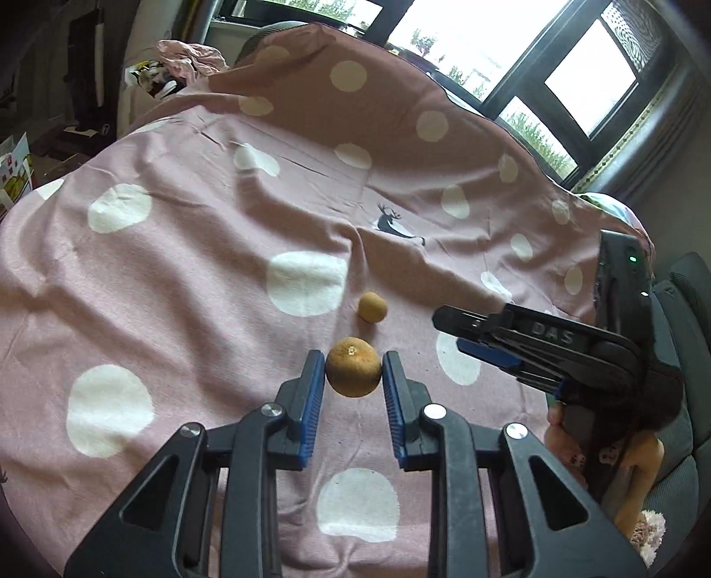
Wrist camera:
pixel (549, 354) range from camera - 0.108 m.
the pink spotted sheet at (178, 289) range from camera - 0.165 m.
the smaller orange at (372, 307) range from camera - 0.233 m.
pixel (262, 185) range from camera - 0.250 m.
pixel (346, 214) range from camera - 0.318 m.
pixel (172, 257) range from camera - 0.174 m.
